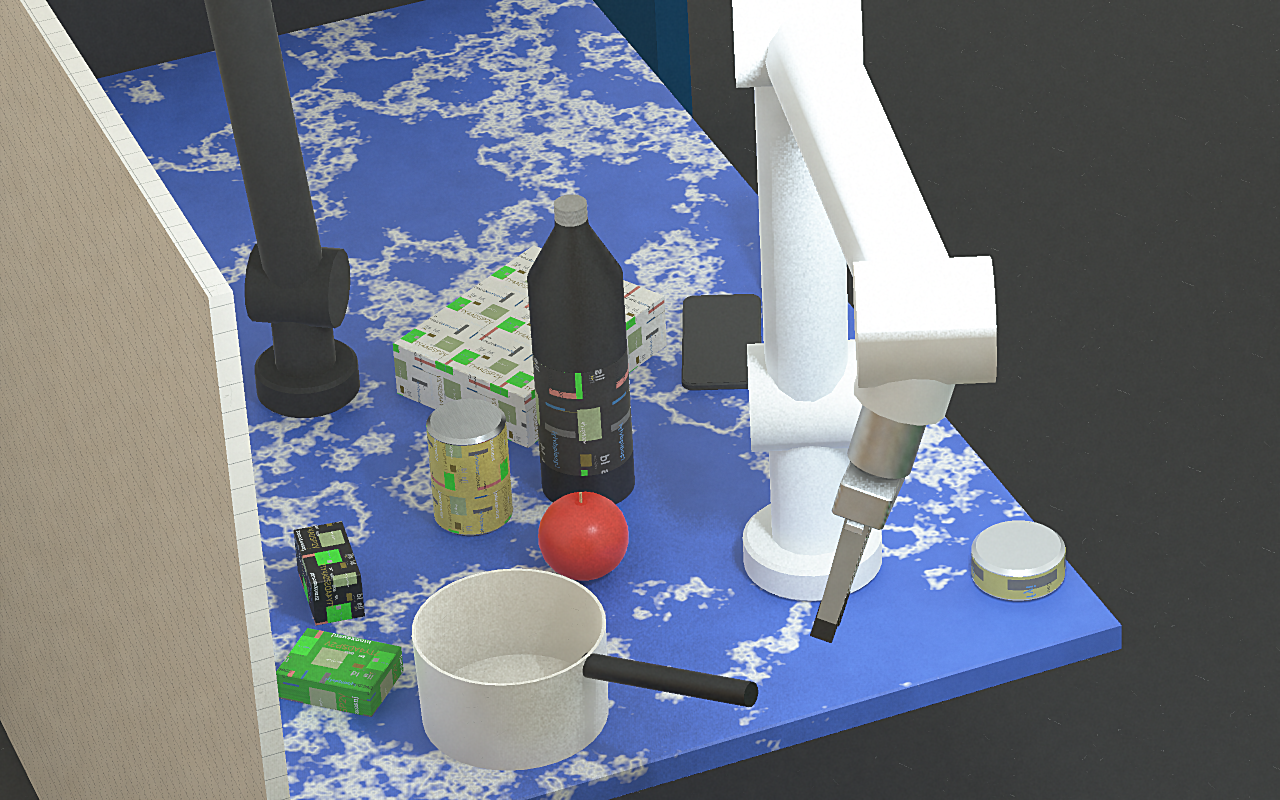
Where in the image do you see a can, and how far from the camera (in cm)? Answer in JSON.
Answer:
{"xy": [1018, 560], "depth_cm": 430.7}

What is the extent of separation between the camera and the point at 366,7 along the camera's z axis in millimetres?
5264

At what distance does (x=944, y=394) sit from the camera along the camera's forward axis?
3.653 metres

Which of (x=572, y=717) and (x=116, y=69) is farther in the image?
(x=116, y=69)

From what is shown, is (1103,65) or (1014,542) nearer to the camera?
(1014,542)

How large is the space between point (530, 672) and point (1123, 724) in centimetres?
110.6

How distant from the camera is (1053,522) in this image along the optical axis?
17.977ft

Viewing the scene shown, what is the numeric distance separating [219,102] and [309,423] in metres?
0.634

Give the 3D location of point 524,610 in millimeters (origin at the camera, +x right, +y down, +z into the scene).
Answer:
(-103, 187, 4251)

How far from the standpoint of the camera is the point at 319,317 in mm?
4555

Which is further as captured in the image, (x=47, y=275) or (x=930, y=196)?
(x=930, y=196)

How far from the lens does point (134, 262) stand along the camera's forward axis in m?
3.945

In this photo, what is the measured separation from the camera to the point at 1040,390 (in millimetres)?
5704

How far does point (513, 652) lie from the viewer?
427.6 centimetres

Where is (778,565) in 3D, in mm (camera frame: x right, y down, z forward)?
(125, 150, 4318)

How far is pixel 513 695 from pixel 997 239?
2023 millimetres

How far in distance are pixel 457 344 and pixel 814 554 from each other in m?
0.473

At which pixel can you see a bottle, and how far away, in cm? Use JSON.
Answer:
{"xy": [580, 361], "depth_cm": 437.0}

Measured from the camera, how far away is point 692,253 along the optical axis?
482.8cm
